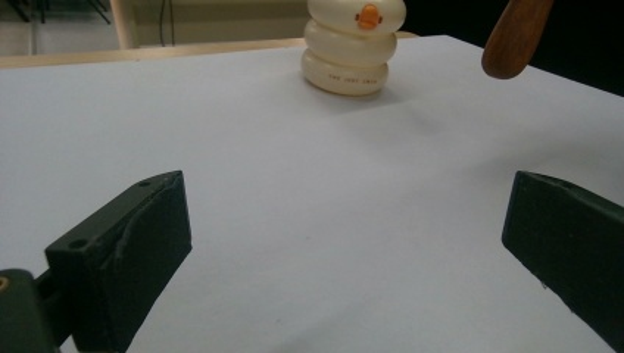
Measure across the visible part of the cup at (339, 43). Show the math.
Real size ~ 9.7 cm
Edges: (305, 39), (395, 50)
Size in pixels = sqrt((395 - 305)**2 + (50 - 39)**2) = 91 px
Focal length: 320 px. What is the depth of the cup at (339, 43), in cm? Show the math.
Depth = focal length * real size / size in pixels = 320 * 9.7 / 91 = 34.1 cm
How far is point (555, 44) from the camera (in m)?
0.653
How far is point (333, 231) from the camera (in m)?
0.196
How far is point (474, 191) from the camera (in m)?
0.247
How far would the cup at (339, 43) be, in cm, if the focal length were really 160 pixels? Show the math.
Depth = focal length * real size / size in pixels = 160 * 9.7 / 91 = 17.1 cm
